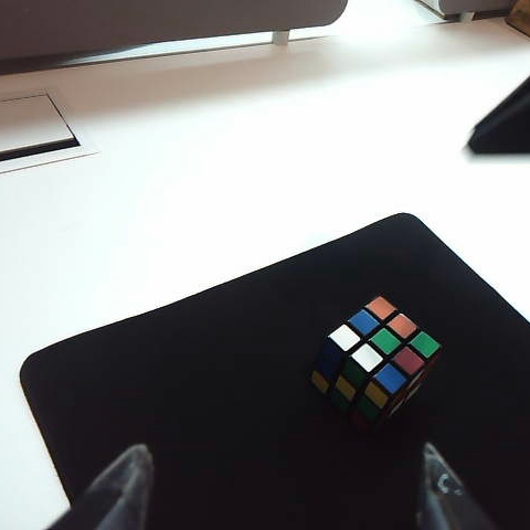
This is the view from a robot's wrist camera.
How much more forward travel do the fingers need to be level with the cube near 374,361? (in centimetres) 17.9
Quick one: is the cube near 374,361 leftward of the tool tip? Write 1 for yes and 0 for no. 0
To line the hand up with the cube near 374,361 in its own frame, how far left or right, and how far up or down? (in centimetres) right 3.4, down 12.3
